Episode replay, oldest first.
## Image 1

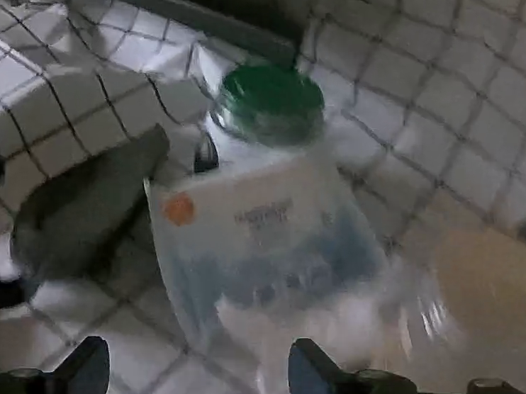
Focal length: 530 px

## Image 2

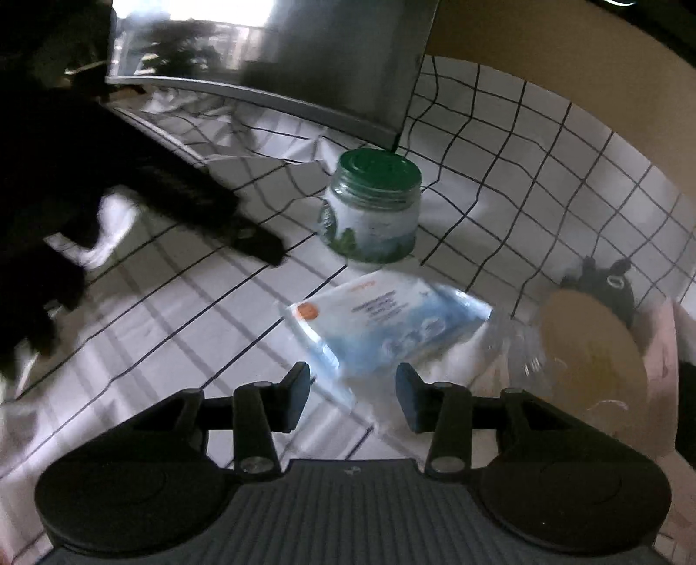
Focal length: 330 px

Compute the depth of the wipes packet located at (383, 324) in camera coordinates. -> Roughly 219 millimetres.
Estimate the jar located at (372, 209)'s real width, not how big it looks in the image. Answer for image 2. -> Roughly 79 millimetres.
